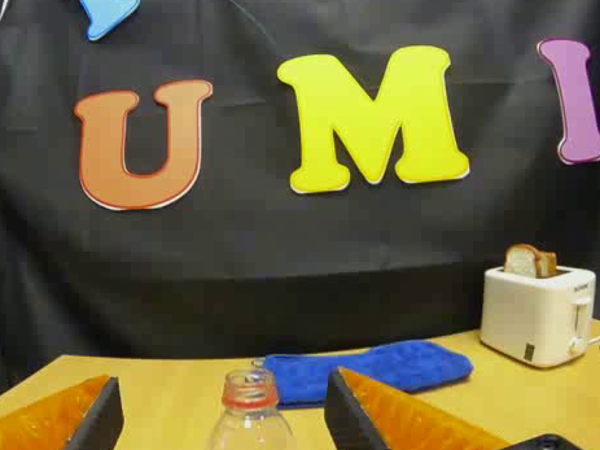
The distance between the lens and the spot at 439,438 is 9.8 centimetres.
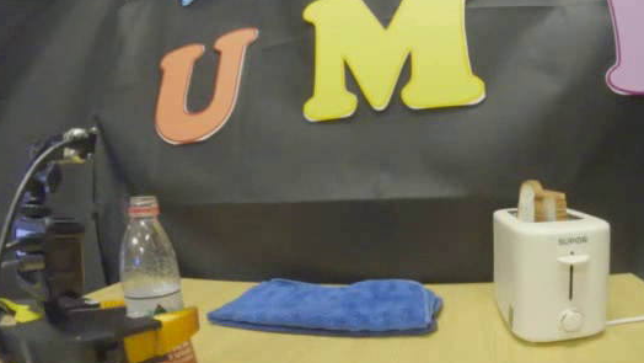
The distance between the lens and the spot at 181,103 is 91.8 centimetres.
